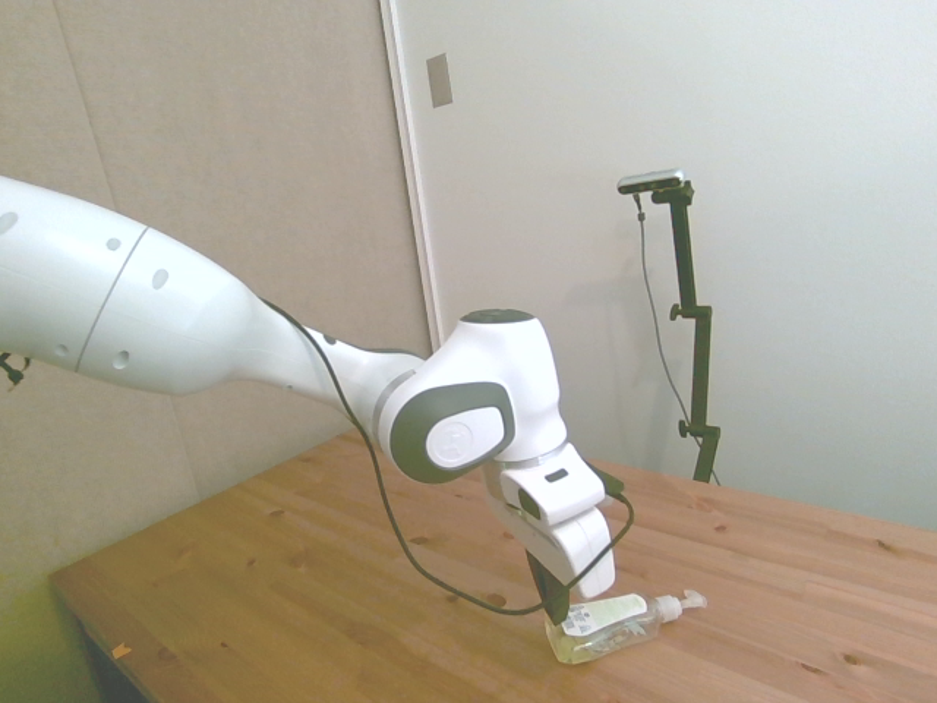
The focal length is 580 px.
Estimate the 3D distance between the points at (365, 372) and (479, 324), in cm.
13.2
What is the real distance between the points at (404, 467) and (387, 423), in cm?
3.9
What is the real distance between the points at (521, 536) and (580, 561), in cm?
11.5
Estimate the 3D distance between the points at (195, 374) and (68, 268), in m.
0.097
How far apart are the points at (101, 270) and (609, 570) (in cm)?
44.9
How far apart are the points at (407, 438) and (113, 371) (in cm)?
20.9
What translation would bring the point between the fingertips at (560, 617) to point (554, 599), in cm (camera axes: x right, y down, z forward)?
-1.0, -3.0, -2.6
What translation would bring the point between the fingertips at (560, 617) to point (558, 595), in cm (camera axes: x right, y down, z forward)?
-0.6, -3.4, -2.5
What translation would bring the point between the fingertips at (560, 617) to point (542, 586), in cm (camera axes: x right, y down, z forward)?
-2.1, -3.9, -1.3
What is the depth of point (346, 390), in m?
0.555
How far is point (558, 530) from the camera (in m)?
0.495
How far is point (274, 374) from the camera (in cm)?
51.1
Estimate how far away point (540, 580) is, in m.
0.609
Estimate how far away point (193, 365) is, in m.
0.384
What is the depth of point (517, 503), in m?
0.529
